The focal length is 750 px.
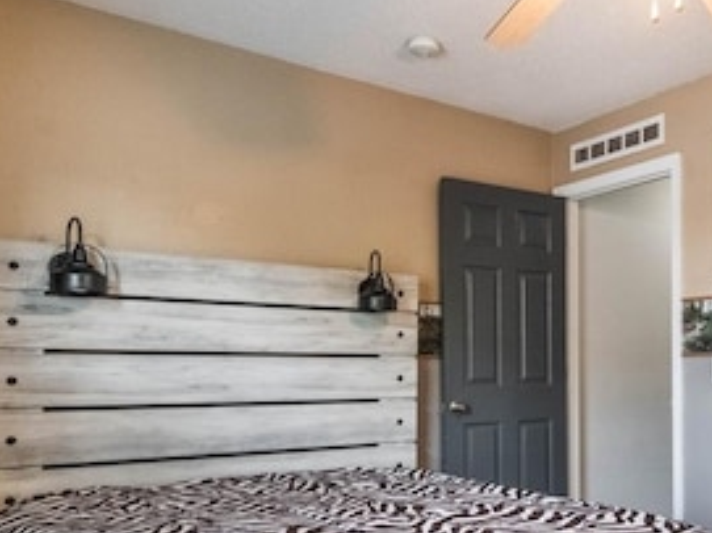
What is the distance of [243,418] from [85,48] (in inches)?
59.3

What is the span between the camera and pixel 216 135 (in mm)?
3448

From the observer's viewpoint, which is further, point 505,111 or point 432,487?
point 505,111

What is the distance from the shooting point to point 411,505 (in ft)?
7.19

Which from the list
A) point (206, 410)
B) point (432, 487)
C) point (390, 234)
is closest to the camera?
point (432, 487)

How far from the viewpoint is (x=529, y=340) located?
3872 millimetres

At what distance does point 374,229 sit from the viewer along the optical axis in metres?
3.72

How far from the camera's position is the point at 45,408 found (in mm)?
2906

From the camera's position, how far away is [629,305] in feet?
14.2

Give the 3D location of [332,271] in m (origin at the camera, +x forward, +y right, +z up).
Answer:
(3.47, -0.07, -0.04)

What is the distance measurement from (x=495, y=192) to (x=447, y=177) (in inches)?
10.1

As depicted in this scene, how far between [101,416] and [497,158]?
7.53 feet

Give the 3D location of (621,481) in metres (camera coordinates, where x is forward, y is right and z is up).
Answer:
(4.26, 1.61, -1.31)

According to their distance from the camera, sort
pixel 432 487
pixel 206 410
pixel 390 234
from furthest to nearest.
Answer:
pixel 390 234
pixel 206 410
pixel 432 487

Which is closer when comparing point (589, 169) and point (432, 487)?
point (432, 487)

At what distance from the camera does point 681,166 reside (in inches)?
134

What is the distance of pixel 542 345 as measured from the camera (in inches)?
154

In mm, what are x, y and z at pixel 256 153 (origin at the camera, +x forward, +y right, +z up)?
(3520, -380, 462)

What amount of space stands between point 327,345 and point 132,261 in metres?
0.82

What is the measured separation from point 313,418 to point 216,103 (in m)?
1.37

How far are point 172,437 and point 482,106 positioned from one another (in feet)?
7.16

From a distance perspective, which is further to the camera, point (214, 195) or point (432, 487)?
point (214, 195)

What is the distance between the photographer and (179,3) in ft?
10.4
